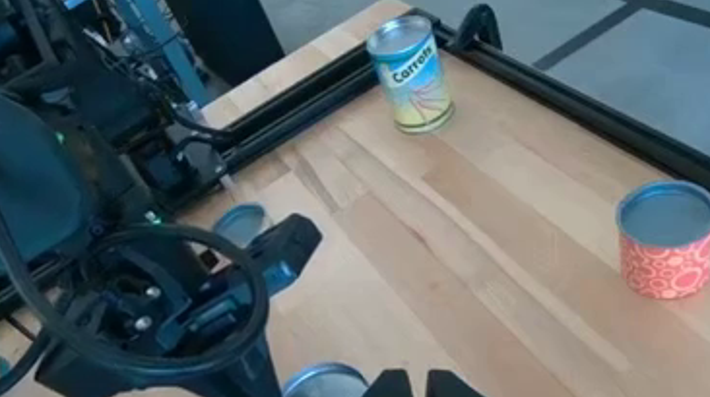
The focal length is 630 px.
[request] I need the width of the small can near x=404, y=55. Use mm. No need to be exact.
[reply] Approx. 61 mm
[request] Please, the length of the small can near x=404, y=55? Use mm. No need to be exact.
[reply] Approx. 116 mm
